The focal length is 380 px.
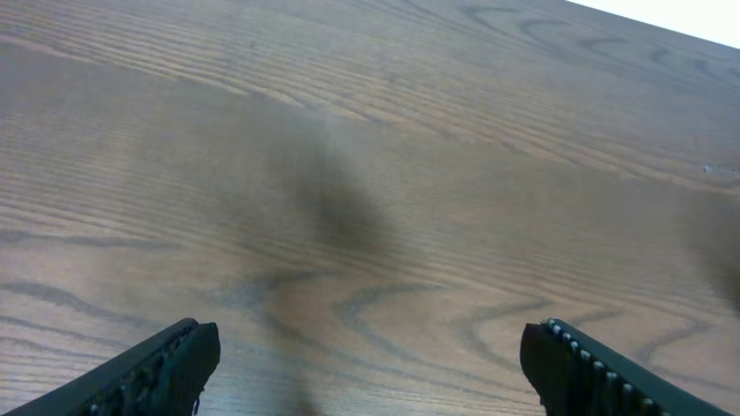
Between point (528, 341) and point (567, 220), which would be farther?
point (567, 220)

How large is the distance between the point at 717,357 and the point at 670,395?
0.475 meters

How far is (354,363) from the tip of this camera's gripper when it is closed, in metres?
0.243

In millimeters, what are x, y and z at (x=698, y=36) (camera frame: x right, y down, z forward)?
(590, -312, 675)

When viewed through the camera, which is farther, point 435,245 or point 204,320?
point 435,245

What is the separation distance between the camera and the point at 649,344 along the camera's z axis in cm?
38.3

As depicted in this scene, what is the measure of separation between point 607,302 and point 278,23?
499 millimetres

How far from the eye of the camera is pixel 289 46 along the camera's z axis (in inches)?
17.90

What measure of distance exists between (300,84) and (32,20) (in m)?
0.285

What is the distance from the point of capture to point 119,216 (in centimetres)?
32.7

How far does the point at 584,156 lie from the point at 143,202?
0.504 m

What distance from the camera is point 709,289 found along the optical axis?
43.0cm

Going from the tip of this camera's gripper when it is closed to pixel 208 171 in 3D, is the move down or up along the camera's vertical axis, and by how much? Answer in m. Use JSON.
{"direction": "up", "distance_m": 0.070}

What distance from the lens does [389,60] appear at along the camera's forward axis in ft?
1.573

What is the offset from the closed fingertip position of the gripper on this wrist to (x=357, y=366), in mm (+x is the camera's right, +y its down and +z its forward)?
(-12, 100, 221)

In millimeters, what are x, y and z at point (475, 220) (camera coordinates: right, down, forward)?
(110, 12, 404)

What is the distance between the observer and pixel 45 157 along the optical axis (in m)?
0.336

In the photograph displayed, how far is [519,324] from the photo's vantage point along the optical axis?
363 millimetres

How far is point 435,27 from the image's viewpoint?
20.79 inches

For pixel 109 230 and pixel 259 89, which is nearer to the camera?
pixel 109 230

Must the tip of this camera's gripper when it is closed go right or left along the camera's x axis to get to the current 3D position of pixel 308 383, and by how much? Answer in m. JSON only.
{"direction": "left", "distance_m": 0.052}

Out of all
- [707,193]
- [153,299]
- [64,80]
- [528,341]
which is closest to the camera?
[528,341]

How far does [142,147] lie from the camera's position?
1.180ft

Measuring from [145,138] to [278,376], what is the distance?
25.9cm

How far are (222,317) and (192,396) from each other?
237mm

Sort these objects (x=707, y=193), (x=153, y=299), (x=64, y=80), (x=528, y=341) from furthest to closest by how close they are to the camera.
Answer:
(x=707, y=193) > (x=64, y=80) > (x=153, y=299) > (x=528, y=341)

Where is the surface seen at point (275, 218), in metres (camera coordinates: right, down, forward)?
(-0.093, 0.010, 0.357)
